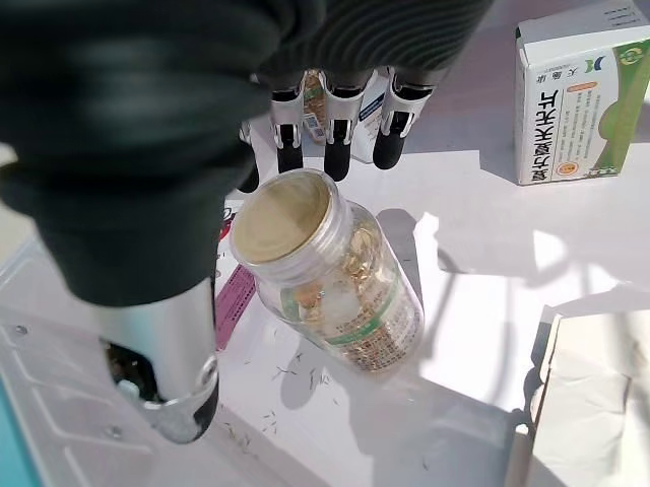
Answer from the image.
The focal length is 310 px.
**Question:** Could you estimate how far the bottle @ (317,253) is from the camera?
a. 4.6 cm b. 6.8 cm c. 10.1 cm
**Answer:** c.

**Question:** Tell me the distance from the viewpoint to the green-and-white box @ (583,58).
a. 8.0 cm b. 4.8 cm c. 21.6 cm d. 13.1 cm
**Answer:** d.

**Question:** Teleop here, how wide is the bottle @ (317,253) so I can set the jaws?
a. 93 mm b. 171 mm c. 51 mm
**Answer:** c.

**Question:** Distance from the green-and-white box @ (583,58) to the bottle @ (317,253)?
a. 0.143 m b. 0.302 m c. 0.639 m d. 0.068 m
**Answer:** a.

